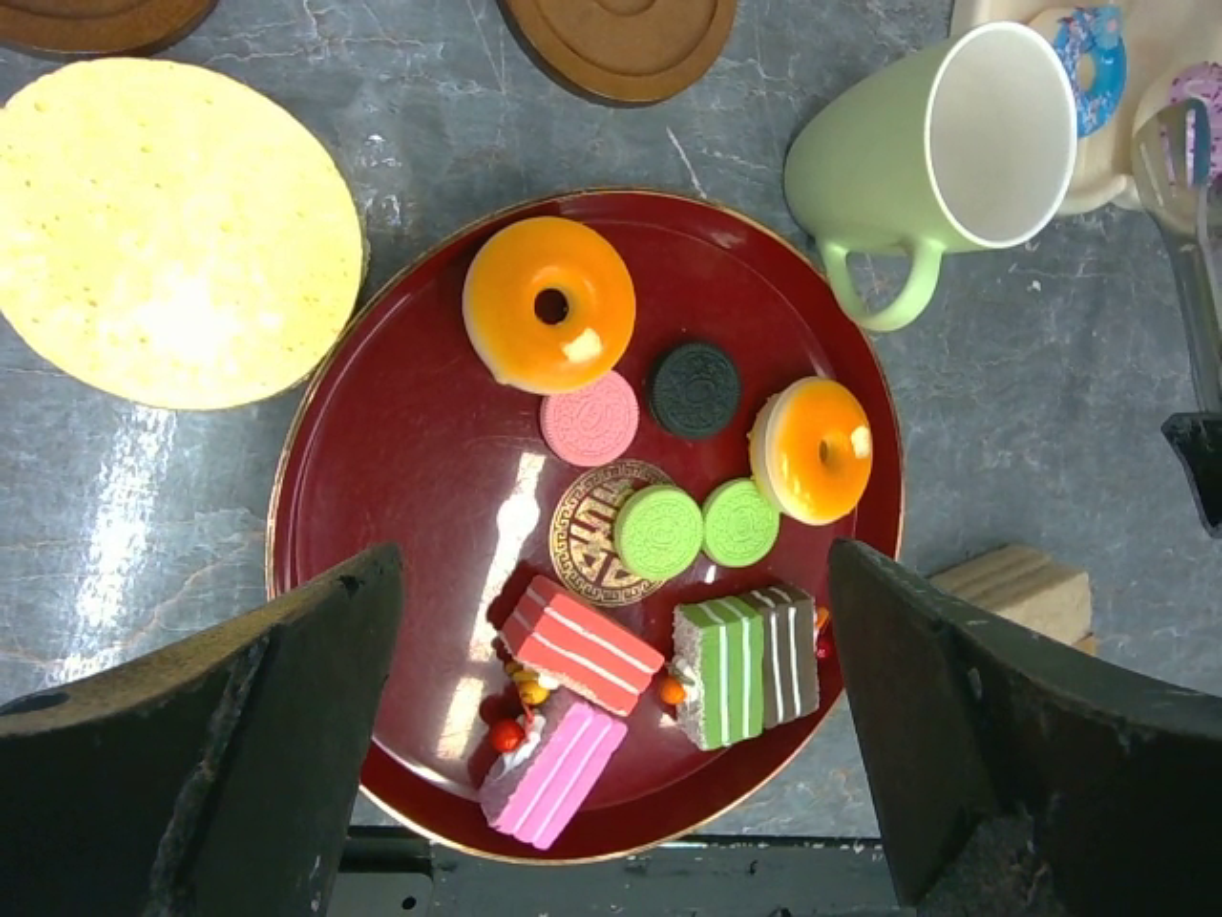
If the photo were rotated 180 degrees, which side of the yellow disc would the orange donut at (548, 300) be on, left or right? left
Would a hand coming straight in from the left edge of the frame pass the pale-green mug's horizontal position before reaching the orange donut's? no
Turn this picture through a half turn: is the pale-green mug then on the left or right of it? left
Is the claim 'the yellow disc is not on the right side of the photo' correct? yes
